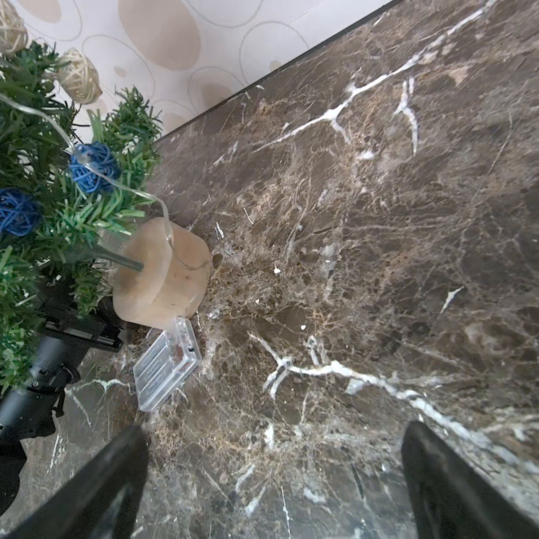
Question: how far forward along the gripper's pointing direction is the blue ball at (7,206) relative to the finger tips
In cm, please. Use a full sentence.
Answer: Only counting the approach direction, the blue ball at (7,206) is forward of the fingertip plane by 13.1 cm.

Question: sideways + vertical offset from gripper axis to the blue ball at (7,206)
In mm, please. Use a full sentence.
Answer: The alignment correction needed for the blue ball at (7,206) in the tool frame is 178 mm left and 33 mm up.

